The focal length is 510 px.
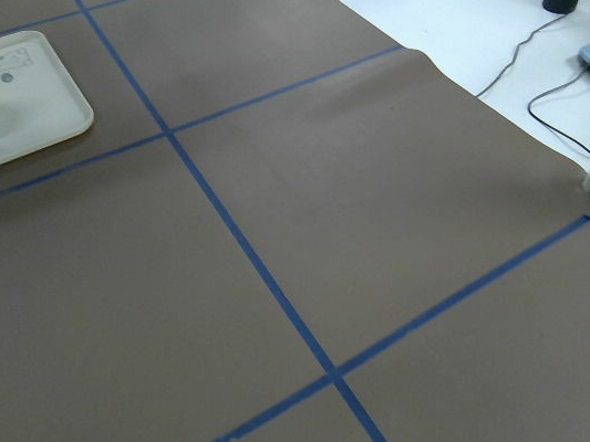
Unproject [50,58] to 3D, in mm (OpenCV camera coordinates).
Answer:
(-384, -257, 811)

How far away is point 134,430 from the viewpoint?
432mm

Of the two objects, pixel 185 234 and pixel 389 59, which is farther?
pixel 389 59

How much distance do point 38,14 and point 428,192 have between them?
0.76m

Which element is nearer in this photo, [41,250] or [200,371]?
[200,371]

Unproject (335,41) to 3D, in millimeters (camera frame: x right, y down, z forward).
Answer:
(67, -292, 831)

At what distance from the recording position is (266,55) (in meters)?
0.81

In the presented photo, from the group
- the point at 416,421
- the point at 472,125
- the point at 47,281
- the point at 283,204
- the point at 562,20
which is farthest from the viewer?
the point at 562,20

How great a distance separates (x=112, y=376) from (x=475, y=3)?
1.06 meters

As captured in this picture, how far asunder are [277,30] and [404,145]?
344 millimetres

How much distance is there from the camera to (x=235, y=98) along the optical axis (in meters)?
0.74

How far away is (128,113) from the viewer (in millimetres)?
721

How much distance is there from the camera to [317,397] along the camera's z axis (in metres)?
0.45

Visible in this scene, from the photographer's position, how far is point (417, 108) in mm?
709

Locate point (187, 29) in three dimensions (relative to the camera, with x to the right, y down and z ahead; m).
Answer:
(-0.181, -0.324, 0.869)

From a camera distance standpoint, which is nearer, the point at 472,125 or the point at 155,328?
the point at 155,328

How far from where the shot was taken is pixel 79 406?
0.45 metres

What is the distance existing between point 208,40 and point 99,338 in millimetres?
542

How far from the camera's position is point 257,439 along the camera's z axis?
0.42m

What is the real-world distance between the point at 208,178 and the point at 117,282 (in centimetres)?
17.0

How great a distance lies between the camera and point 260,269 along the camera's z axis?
0.54 meters

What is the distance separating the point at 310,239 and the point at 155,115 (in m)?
0.31

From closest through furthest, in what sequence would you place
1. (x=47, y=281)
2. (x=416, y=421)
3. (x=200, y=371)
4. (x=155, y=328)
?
(x=416, y=421)
(x=200, y=371)
(x=155, y=328)
(x=47, y=281)
